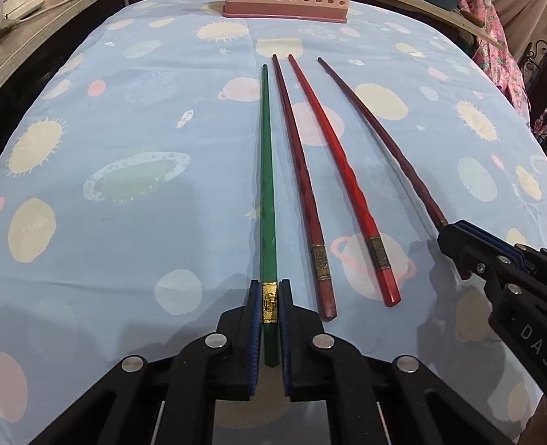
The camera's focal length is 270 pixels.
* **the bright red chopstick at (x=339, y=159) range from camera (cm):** 18
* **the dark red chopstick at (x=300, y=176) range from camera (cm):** 17
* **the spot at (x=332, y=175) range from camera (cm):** 17
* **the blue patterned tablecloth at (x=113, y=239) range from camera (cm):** 14
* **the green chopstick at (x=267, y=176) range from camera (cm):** 16
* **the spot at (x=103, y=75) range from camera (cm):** 21
